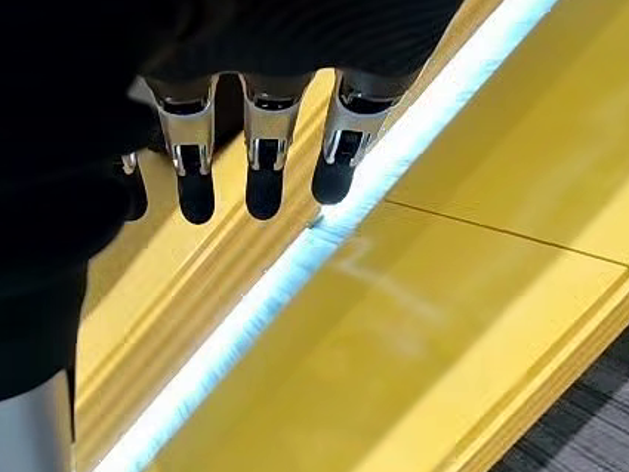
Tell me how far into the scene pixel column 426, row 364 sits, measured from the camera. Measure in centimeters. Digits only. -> 51
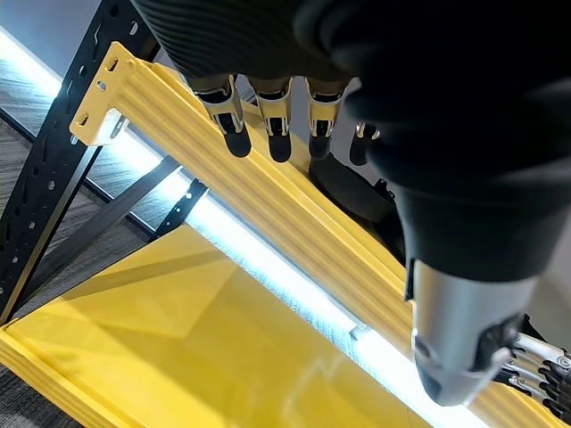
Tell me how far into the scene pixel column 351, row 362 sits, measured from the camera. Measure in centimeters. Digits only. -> 77
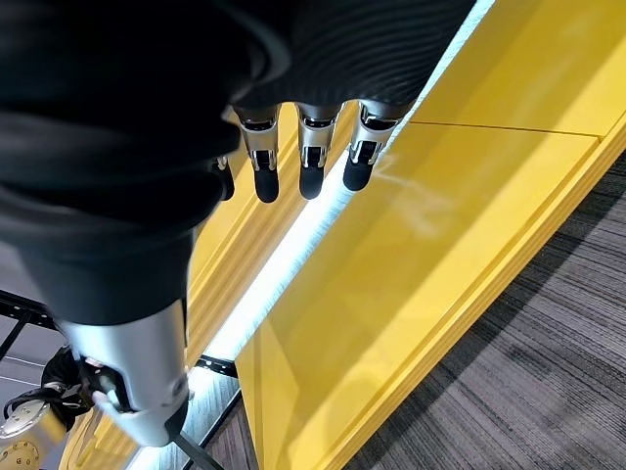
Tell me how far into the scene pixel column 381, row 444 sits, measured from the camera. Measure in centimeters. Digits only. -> 68
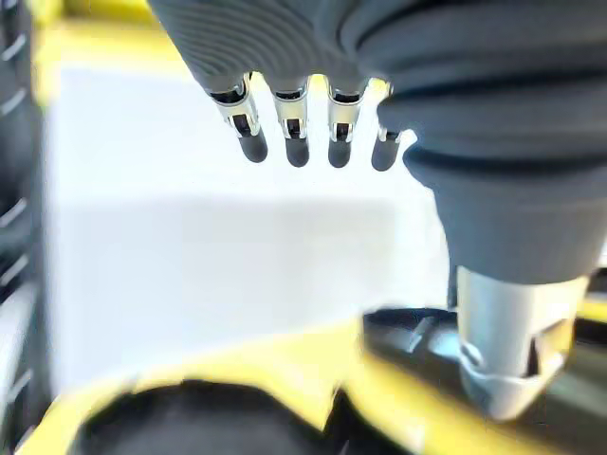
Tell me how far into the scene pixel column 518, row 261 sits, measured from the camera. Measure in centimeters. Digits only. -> 7
